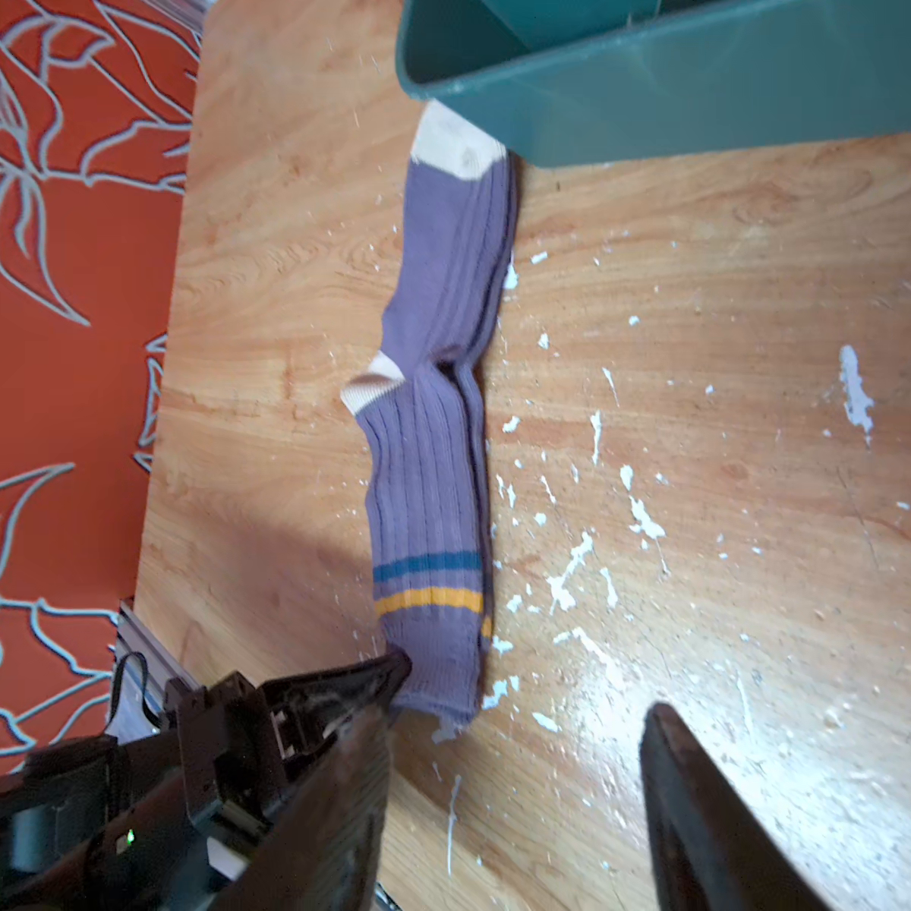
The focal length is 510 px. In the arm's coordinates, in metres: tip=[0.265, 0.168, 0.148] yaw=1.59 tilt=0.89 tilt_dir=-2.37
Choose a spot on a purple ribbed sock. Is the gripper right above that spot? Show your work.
Purple ribbed sock: pixel (415, 400)
Spot straight below the gripper: (734, 618)
Offset right in the image ≈ -0.174 m
Offset up in the image ≈ 0.101 m
Image right, in the arm's axes = (cos(yaw), sin(yaw)) = (cos(1.59), sin(1.59)) = (-0.019, 1.000)
Image up, in the arm's axes = (-sin(yaw), cos(yaw)) = (-1.000, -0.019)
Move = offset right × image right + offset up × image up = -0.174 × (-0.019, 1.000) + 0.101 × (-1.000, -0.019) = (-0.098, -0.176) m
Goal = tip + move = (0.265, 0.168) + (-0.098, -0.176) = (0.167, -0.008) m
Length of the move = √((-0.098)² + (-0.176)²) = 0.201 m
Lined up (within 0.02 m)? 0.201 ≥ 0.02, so no
